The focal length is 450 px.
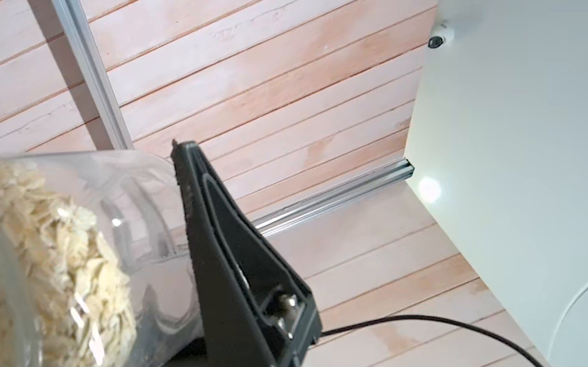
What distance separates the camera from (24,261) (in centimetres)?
8.9

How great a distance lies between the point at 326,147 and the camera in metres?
0.98

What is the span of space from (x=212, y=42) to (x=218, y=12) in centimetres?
4.3

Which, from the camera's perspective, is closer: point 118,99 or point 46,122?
point 46,122

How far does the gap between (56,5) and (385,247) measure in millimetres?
784

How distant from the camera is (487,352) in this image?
93.5 cm

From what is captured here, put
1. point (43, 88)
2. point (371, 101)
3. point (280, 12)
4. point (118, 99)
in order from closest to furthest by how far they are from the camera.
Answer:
point (43, 88)
point (118, 99)
point (280, 12)
point (371, 101)

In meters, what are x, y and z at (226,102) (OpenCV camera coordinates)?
(-0.116, -0.124, 0.745)

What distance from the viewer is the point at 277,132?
864 millimetres

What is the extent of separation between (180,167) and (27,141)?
0.56m

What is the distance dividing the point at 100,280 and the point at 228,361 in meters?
0.05

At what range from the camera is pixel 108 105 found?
1.906ft

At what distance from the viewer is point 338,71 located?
33.39 inches

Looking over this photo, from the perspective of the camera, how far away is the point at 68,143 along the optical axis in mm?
618

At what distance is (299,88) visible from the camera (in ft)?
2.70

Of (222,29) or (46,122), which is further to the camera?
(222,29)

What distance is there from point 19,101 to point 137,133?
0.19 meters

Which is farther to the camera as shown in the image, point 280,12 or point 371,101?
point 371,101

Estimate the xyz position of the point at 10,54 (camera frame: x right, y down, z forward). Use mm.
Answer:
(-344, -154, 488)

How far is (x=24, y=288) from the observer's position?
0.296 feet

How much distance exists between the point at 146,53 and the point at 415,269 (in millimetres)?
678

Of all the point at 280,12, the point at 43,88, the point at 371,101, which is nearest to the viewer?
the point at 43,88

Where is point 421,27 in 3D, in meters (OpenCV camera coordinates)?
(0.197, -0.247, 0.890)
